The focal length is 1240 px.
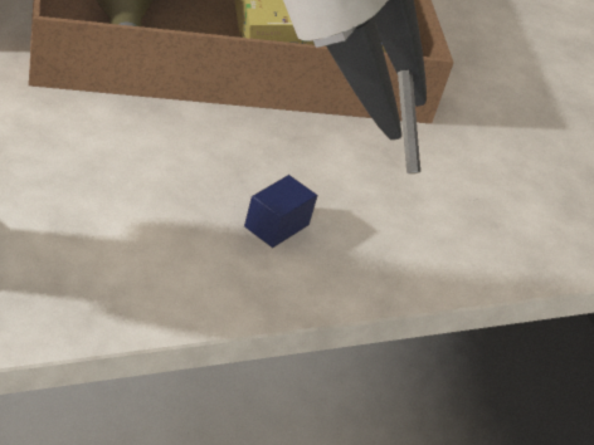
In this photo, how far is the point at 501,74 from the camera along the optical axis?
135.5 centimetres

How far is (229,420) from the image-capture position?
6.084ft

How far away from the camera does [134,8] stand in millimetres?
1216

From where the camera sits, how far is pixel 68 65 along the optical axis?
115.7cm

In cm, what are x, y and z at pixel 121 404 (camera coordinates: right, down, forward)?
(-26.1, 27.1, 183.3)

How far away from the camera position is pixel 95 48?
3.766 feet

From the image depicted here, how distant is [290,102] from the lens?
47.96 inches

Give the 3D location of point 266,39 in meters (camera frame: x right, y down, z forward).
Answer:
(-0.030, -0.179, 1.222)

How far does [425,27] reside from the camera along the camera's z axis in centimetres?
128.6

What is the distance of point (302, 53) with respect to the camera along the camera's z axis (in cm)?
118.1

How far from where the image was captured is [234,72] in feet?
3.890
